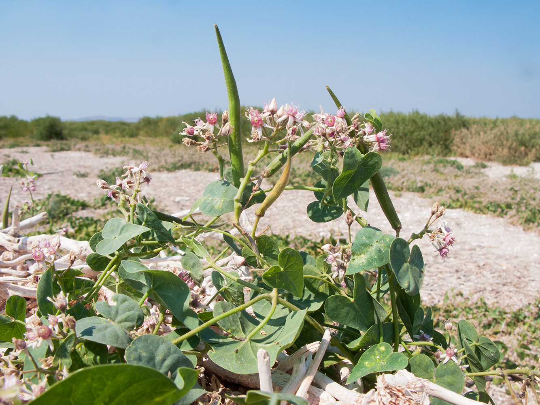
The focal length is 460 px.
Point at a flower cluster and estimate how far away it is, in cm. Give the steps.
Position in the image: (127, 181)
Edges: (107, 192), (147, 171)
Span in pixels = sqrt((147 - 107)^2 + (192 - 171)^2) = 45 px
True span: about 2.8 cm
Depth = focal length * true span / span in pixels = 460 * 2.8 / 45 = 28.6 cm
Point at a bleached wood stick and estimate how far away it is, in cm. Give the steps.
Position in the image: (314, 364)
Edges: (300, 397), (329, 329)
Span in pixels = sqrt((329 - 300)^2 + (397 - 329)^2) = 74 px
True span: about 3.9 cm
Depth = focal length * true span / span in pixels = 460 * 3.9 / 74 = 24.2 cm
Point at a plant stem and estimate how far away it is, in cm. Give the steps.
Position in the image: (221, 317)
Edges: (172, 342), (269, 294)
Span in pixels = sqrt((269 - 172)^2 + (342 - 294)^2) = 108 px
True span: about 5.5 cm
Depth = focal length * true span / span in pixels = 460 * 5.5 / 108 = 23.4 cm
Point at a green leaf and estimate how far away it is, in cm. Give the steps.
Position in the image: (262, 339)
Edges: (208, 353), (303, 320)
Span in pixels = sqrt((303 - 208)^2 + (353 - 320)^2) = 101 px
True span: about 5.3 cm
Depth = focal length * true span / span in pixels = 460 * 5.3 / 101 = 24.1 cm
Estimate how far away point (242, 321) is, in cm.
25.2
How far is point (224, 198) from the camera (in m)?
0.280
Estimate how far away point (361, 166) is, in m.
0.255
